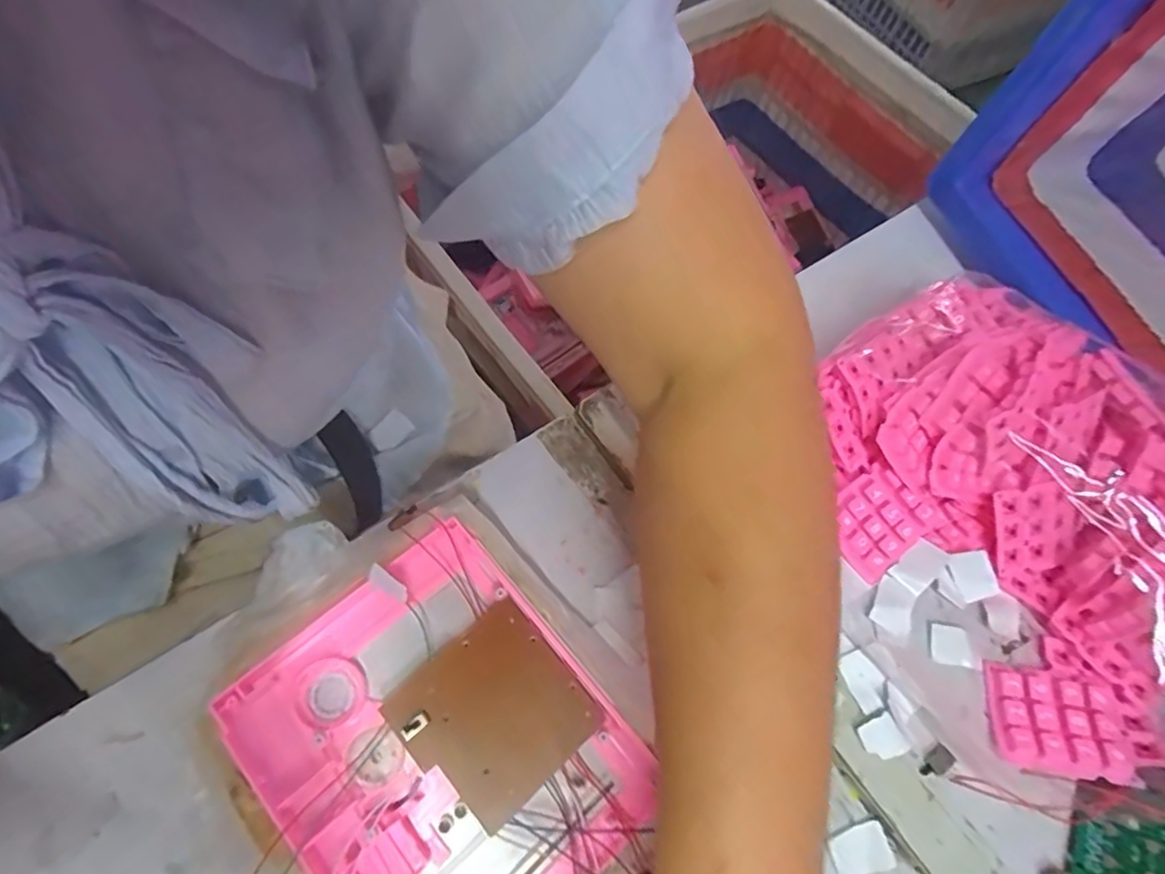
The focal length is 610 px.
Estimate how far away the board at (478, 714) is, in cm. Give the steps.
Edge pixels: (421, 770), (557, 654)
Physical size: about 8.1 cm
Size in pixels = sqrt((557 - 421)^2 + (770 - 654)^2) = 179 px
Depth = focal length * physical size / size in pixels = 610 * 8.1 / 179 = 27.6 cm
